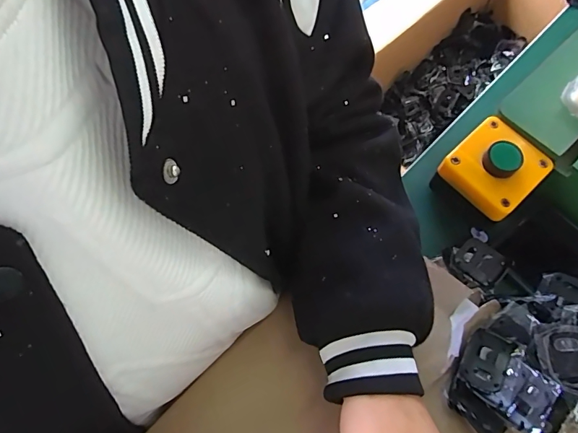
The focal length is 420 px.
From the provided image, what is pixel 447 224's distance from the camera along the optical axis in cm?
38.8

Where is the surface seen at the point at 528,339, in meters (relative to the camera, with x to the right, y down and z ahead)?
(0.180, 0.093, 0.311)

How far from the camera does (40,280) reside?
0.174 m

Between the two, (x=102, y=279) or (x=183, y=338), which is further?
(x=183, y=338)

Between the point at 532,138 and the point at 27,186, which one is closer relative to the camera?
the point at 27,186

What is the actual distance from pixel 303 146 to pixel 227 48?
0.087 metres

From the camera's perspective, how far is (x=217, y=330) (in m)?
0.287

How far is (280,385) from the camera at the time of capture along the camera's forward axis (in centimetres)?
33.5

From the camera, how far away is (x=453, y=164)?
347mm

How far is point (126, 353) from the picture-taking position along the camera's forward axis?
23.8 cm

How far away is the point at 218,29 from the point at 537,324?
304 millimetres

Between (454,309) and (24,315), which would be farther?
(454,309)

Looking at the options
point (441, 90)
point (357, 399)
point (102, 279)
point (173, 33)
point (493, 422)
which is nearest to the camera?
point (173, 33)

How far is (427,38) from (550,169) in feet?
1.848

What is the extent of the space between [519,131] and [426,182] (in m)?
0.087

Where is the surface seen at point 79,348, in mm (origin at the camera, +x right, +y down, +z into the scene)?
(-98, 62, 201)

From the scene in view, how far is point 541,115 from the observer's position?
358 millimetres

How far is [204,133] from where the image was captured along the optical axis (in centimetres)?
19.3

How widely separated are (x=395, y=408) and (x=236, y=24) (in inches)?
8.73

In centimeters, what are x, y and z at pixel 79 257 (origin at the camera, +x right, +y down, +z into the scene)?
(-8.8, 1.7, 18.1)

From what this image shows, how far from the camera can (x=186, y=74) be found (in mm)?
179

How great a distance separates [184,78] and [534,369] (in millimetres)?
307

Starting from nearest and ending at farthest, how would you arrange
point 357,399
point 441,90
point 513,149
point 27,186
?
point 27,186, point 357,399, point 513,149, point 441,90
